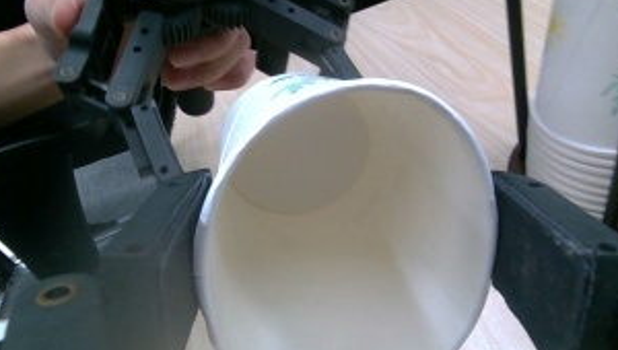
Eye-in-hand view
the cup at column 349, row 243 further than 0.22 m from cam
No
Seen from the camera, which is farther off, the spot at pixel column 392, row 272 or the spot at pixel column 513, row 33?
spot at pixel column 513, row 33
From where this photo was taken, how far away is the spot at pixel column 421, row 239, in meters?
0.116
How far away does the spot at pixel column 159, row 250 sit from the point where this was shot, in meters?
0.069
